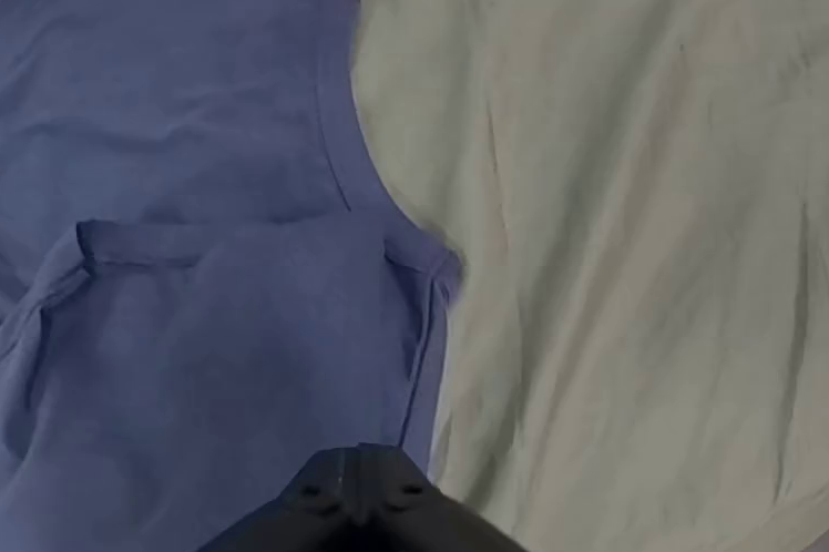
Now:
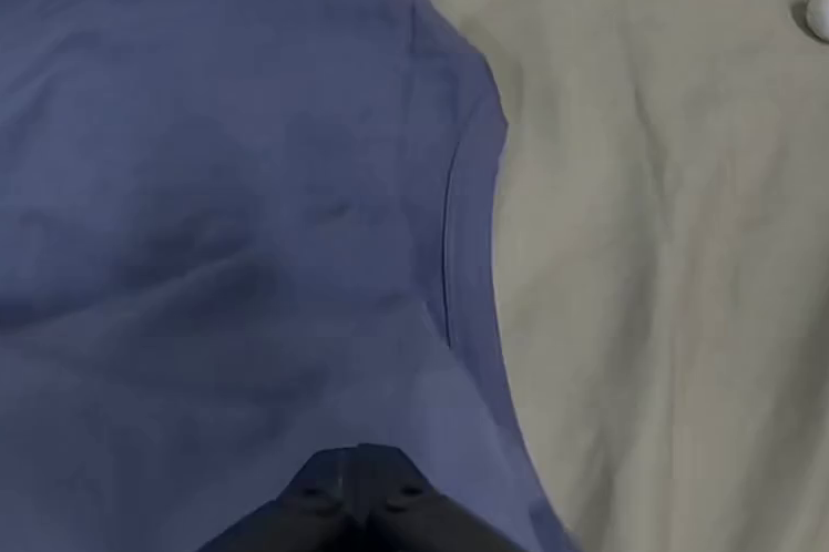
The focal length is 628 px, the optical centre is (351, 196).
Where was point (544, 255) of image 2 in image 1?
[390, 69]
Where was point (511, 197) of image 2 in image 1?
[365, 42]
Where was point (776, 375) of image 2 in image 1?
[583, 109]
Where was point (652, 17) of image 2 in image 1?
out of view
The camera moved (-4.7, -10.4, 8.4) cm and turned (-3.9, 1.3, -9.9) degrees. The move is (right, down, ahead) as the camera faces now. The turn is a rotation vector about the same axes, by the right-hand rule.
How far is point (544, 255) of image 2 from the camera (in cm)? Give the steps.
Same point in image 1: (390, 69)
Lens distortion: small
With the camera's turn undone = (390, 69) rotated by (3.9, -1.3, 9.9) degrees = (402, 32)
Shift in y = 32 - 255 = -223 px
Pixels from centre = 32 - 196 = -164 px
Depth = (focal length * move down - pixels from centre * move ahead) / shift = (628 * (-10.4) - (-164) * 8.4) / (-223) = (-6531.2 - (-1377.6)) / (-223) = -5153.6 / (-223) = 23.1 cm
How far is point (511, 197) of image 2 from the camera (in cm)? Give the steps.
Same point in image 1: (365, 42)
Lens distortion: small
With the camera's turn undone = (365, 42) rotated by (3.9, -1.3, 9.9) degrees = (381, 0)
Shift in y = 0 - 197 = -197 px
Pixels from centre = 0 - 196 = -196 px
Depth = (focal length * move down - pixels from centre * move ahead) / shift = (628 * (-10.4) - (-196) * 8.4) / (-197) = (-6531.2 - (-1646.4)) / (-197) = -4884.8 / (-197) = 24.8 cm
